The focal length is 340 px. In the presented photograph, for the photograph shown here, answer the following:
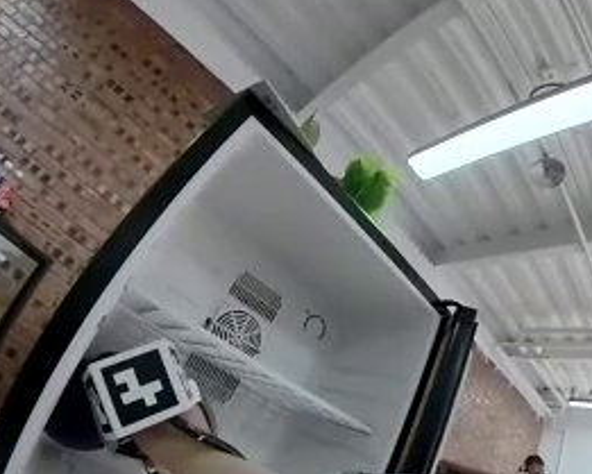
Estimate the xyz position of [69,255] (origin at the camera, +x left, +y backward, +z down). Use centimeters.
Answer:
(108.2, -155.4, 4.9)

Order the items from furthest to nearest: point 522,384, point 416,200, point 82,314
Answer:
point 522,384 > point 416,200 > point 82,314

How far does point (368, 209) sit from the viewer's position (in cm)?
59.1

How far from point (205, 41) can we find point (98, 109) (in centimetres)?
81.5

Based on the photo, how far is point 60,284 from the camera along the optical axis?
1.499 metres

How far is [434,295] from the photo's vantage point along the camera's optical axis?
1.547 ft

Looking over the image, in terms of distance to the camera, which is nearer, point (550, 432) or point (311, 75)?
point (311, 75)

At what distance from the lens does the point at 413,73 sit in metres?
1.953

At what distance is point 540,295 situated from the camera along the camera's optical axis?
2639mm

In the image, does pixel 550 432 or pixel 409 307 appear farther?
pixel 550 432

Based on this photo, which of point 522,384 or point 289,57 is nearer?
point 289,57

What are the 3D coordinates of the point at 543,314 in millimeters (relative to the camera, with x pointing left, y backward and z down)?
(-2441, -2803, 689)

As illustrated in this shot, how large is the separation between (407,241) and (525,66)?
1.616 meters

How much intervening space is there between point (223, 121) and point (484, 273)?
312.3 centimetres

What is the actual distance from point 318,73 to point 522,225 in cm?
185.7

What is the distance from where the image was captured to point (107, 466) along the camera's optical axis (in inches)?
14.37

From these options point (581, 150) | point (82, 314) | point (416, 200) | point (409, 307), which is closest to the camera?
point (82, 314)

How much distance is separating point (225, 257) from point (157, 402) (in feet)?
0.939

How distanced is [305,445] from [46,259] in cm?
126.4

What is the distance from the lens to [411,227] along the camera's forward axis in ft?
9.433

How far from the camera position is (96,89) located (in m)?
1.779

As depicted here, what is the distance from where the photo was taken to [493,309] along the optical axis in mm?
3175

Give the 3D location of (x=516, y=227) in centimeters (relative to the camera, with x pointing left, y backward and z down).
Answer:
(-169.3, -236.4, -13.0)
